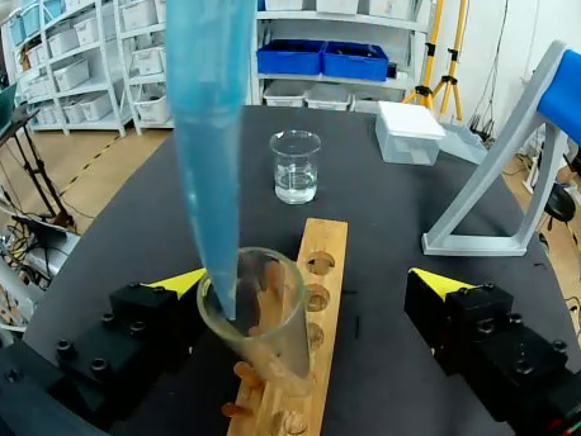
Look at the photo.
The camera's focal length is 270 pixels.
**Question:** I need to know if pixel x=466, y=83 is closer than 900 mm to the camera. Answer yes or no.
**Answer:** no

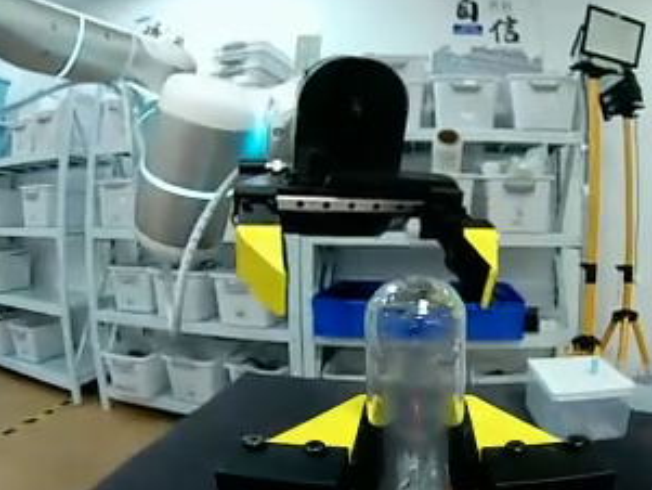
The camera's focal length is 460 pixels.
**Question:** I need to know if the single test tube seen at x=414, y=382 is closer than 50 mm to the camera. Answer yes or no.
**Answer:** no

